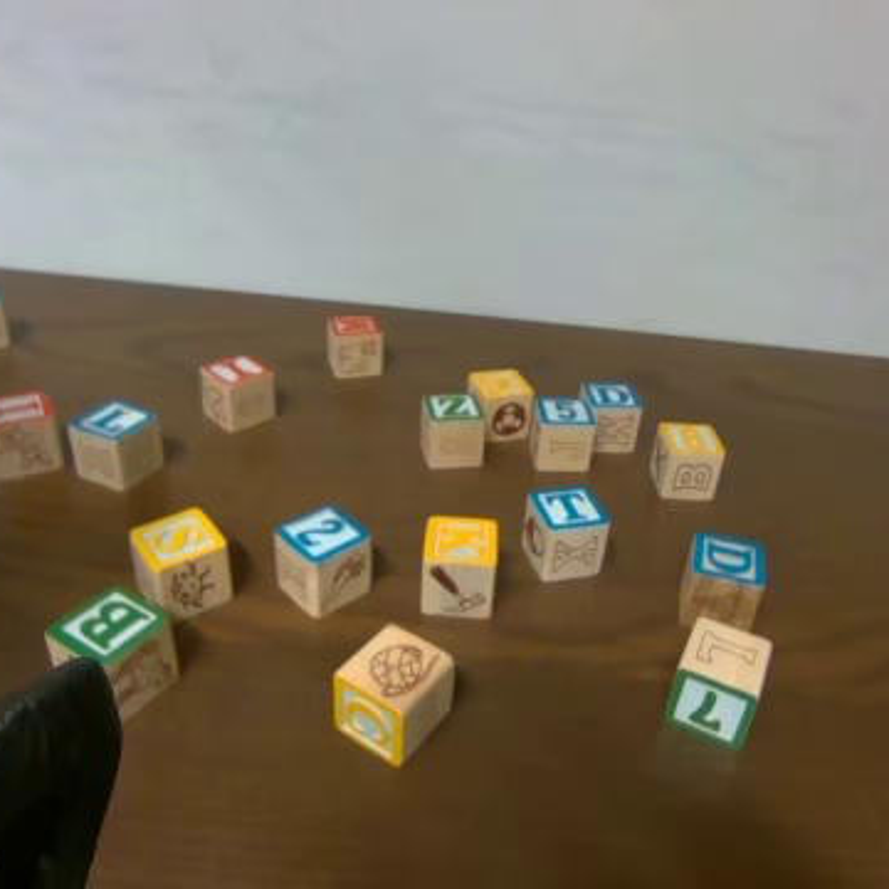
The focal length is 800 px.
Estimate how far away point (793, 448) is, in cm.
49.4
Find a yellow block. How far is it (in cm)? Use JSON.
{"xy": [460, 539], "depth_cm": 33.6}
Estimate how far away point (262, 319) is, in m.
0.573
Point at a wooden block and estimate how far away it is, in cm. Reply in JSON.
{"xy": [396, 677], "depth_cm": 27.1}
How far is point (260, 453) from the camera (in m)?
0.429
